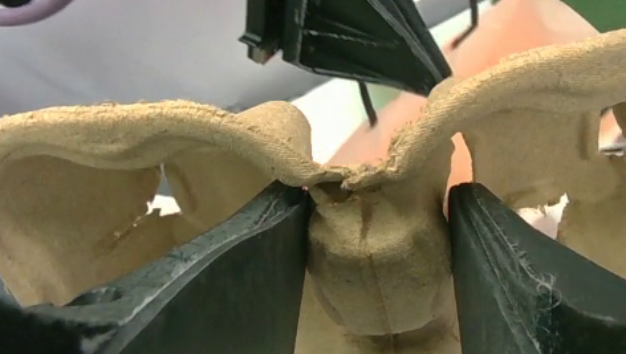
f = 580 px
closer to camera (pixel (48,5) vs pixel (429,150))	pixel (429,150)
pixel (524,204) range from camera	15.2cm
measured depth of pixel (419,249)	12.6cm
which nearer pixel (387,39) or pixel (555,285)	pixel (555,285)
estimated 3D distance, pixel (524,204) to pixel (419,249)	4.4cm
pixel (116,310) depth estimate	7.1cm
